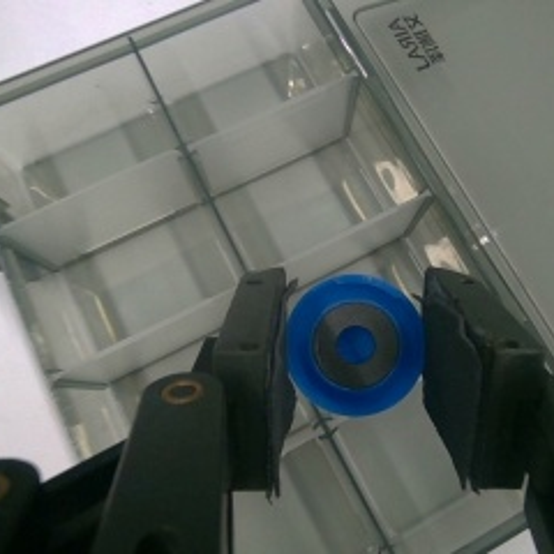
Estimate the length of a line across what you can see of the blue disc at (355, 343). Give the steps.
Physical size ≈ 2.5 cm
Endpoints: (355, 275), (355, 414)
Apparent size = 414 − 275 = 139 px
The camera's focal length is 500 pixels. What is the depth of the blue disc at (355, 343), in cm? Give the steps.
Depth = focal length × physical size / apparent size = 500 × 2.5 / 139 = 9.0 cm
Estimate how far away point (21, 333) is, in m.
0.19
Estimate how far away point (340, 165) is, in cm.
20.5
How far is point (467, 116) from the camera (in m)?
0.20
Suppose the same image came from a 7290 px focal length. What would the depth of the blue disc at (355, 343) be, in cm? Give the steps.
Depth = focal length × physical size / apparent size = 7290 × 2.5 / 139 = 131.1 cm
